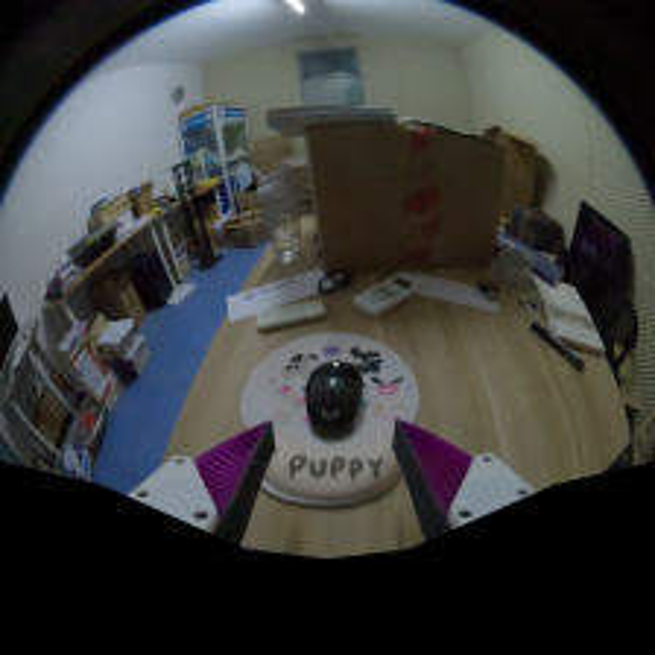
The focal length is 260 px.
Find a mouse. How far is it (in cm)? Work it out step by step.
Location: (331, 393)
Edges: (305, 399), (361, 399)
Size in the image = 361 - 305 = 56 px
Actual size ≈ 6.3 cm
Depth = focal length · actual size / size in the image = 260 · 6.3 / 56 = 29.2 cm
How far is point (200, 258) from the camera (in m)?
2.397
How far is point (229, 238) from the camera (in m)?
2.662
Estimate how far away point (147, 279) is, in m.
1.731
